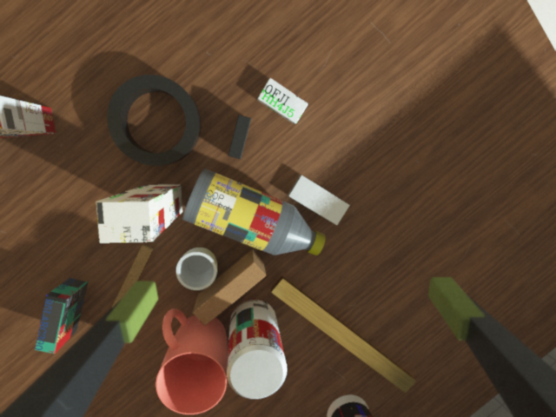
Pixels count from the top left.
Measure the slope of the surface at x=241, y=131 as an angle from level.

0 deg

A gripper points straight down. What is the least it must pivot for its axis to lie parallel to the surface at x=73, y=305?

0 deg

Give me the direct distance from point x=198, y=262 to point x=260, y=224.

12.3cm

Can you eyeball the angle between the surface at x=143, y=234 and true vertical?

90 deg

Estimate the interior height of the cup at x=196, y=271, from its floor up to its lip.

3.8cm

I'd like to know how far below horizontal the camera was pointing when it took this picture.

79 deg

